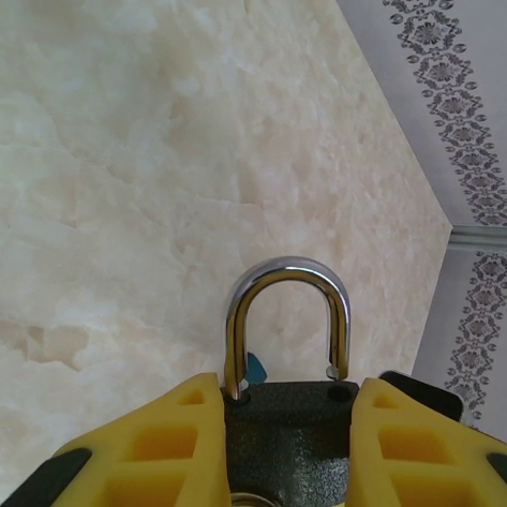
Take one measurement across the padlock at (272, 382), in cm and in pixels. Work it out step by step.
Real span ≈ 2.7 cm
Endpoints: (224, 382), (349, 382)
Apparent span = 349 - 224 = 125 px
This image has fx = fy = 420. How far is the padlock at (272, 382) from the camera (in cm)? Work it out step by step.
Distance from the camera = focal length · real span / apparent span = 420 · 2.7 / 125 = 9.1 cm
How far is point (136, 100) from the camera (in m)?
0.29
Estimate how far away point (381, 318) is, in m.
0.61
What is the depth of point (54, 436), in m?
0.27
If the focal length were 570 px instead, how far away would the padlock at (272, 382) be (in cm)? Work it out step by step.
Distance from the camera = focal length · real span / apparent span = 570 · 2.7 / 125 = 12.3 cm
